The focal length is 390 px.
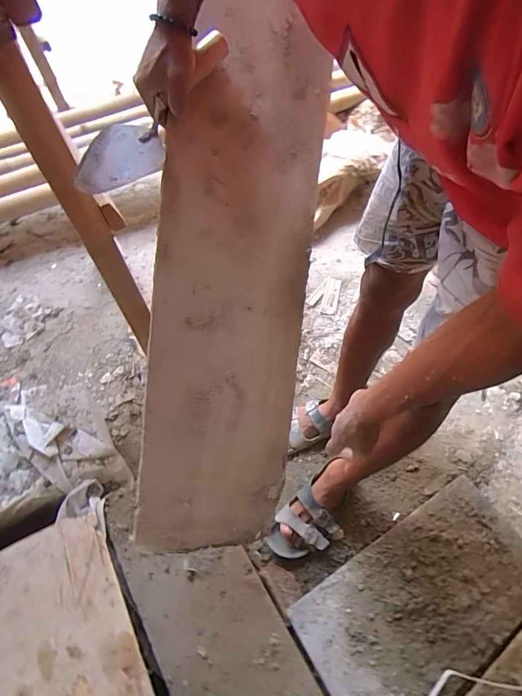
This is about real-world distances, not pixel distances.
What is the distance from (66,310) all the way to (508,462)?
4.377 feet

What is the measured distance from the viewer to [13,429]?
32.10 inches

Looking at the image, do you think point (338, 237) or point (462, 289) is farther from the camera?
point (338, 237)

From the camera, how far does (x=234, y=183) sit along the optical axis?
0.590m

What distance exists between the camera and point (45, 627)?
0.627m

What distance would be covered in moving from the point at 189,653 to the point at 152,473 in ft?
1.056

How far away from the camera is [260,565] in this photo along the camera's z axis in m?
0.843

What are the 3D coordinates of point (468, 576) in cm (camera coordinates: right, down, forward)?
(43.2, 47.7, 81.6)

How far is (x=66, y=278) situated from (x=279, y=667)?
1.230m

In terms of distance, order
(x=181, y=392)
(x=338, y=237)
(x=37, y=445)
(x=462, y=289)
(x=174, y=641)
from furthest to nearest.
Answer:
(x=338, y=237)
(x=37, y=445)
(x=174, y=641)
(x=181, y=392)
(x=462, y=289)

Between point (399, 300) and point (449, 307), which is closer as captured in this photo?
point (449, 307)

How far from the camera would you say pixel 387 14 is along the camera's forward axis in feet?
0.634

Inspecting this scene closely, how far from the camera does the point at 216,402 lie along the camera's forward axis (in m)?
0.606

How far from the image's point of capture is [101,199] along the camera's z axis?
68.2 cm

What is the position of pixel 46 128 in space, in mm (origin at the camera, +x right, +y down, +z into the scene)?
(-312, -321, 571)

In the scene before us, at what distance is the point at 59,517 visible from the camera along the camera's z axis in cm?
75.1

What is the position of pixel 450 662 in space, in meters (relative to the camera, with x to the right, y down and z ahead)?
(0.351, 0.582, 0.725)

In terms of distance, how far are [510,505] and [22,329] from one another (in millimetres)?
1405

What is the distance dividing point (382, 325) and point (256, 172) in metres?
0.365

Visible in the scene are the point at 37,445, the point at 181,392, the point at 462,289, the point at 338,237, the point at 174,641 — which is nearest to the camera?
the point at 462,289

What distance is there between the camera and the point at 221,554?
27.82 inches

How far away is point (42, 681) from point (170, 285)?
2.021 feet

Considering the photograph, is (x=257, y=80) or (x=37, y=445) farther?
(x=37, y=445)
